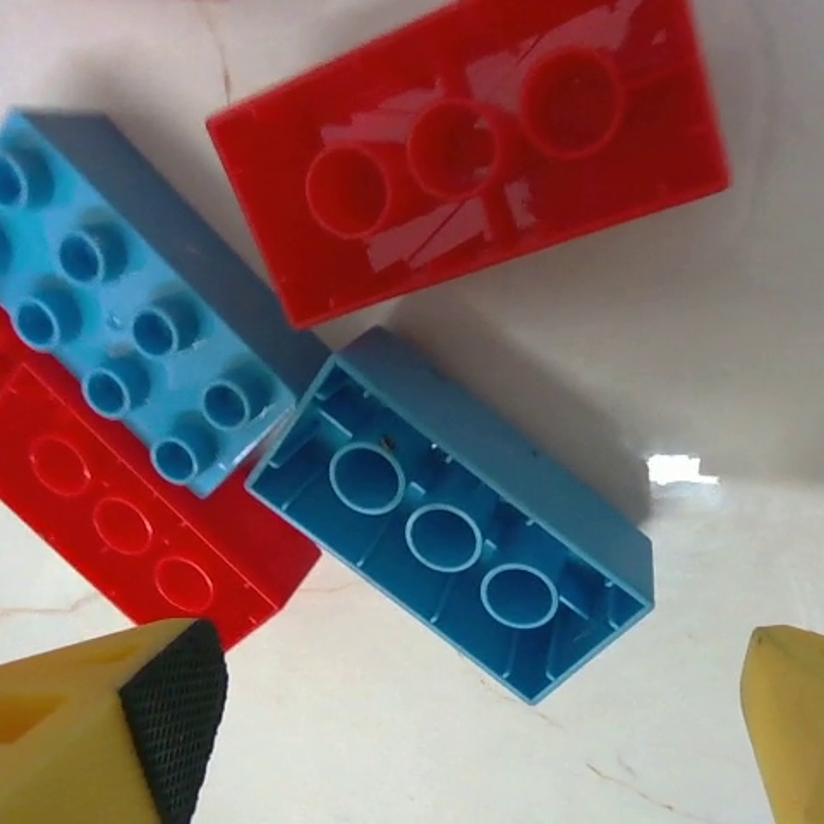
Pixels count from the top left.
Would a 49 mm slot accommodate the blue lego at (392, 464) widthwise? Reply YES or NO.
YES.
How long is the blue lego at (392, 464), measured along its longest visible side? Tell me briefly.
Around 64 mm long.
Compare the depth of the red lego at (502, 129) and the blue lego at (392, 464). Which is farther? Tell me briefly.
I'd go with the blue lego.
